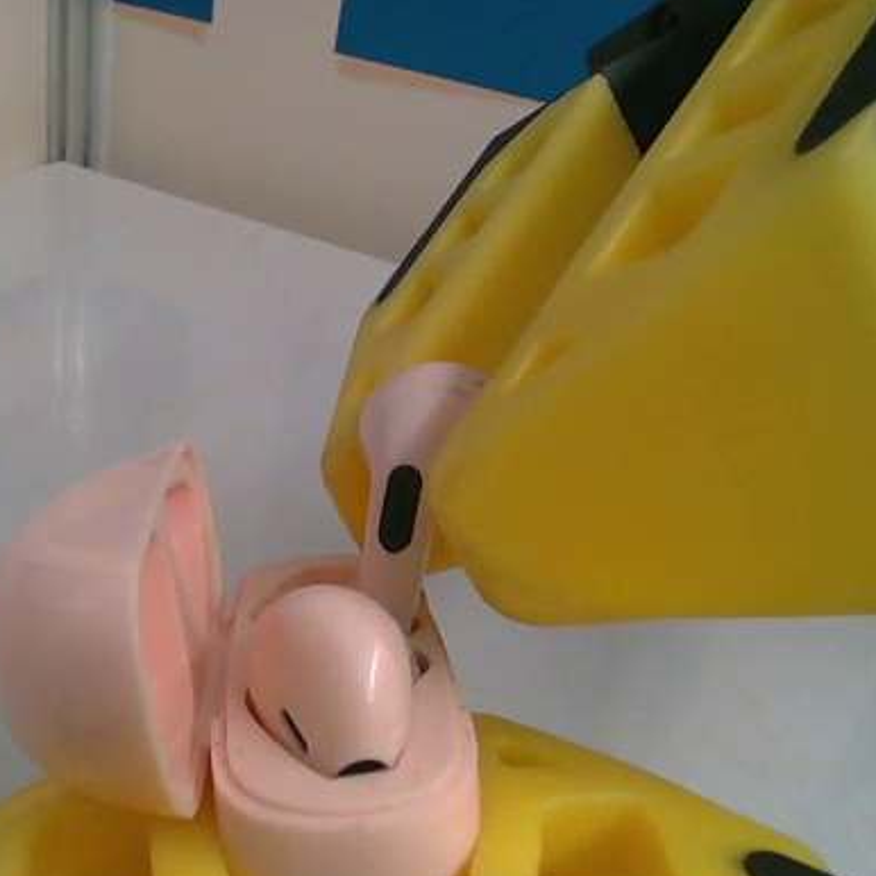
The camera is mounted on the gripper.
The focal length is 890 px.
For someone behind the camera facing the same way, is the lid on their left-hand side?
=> yes
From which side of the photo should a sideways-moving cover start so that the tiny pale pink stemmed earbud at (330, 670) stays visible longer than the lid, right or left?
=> left
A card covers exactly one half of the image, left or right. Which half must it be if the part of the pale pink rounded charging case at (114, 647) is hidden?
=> left
